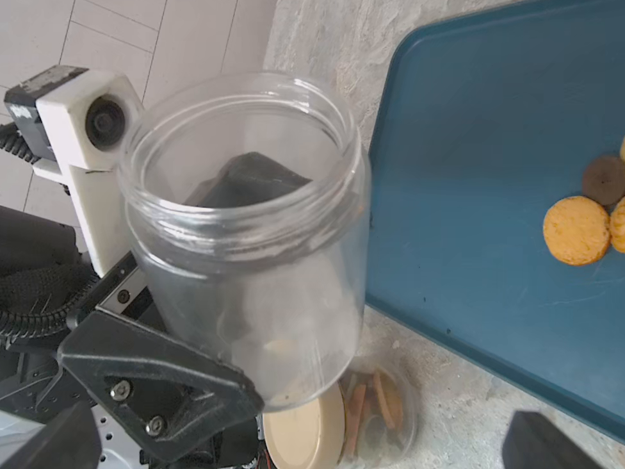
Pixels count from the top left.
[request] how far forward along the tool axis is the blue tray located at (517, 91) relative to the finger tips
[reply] Approximately 285mm.
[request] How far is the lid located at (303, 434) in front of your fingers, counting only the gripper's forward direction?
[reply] Approximately 152mm.
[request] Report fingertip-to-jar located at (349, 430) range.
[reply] Approximately 270mm.
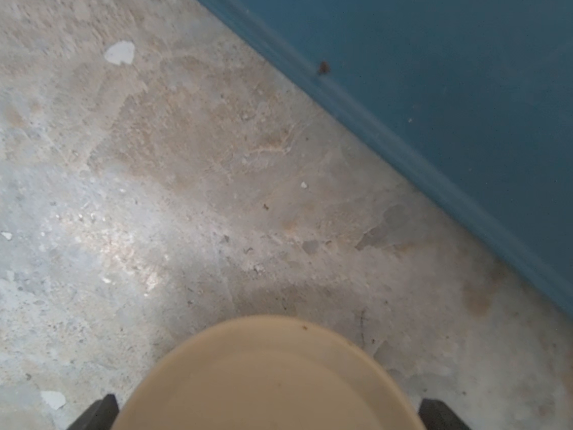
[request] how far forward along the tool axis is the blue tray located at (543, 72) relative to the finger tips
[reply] Approximately 48mm.
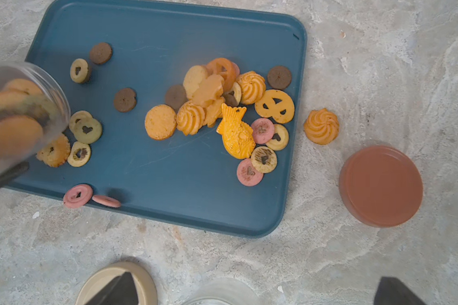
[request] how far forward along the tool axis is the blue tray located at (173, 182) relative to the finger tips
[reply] Approximately 204mm.
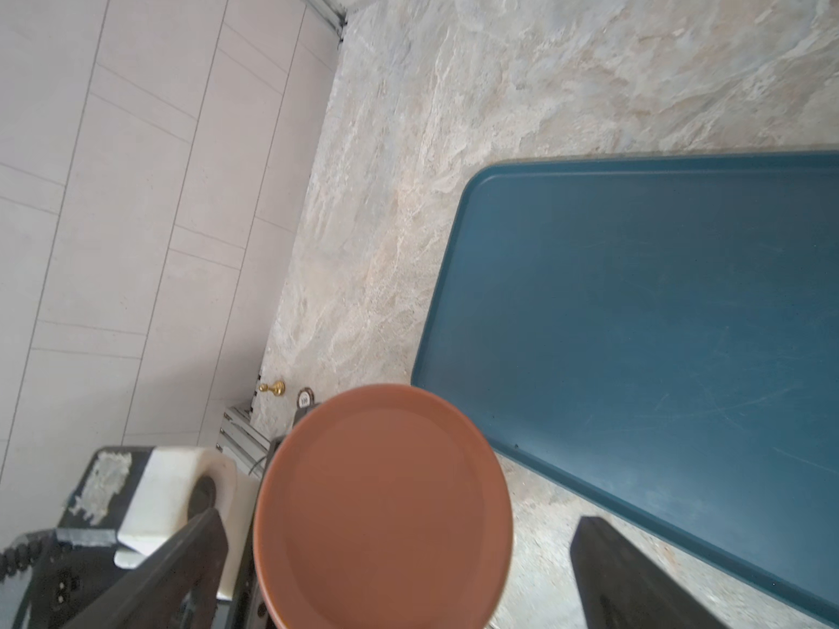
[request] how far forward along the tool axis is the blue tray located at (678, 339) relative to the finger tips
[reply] Approximately 189mm.
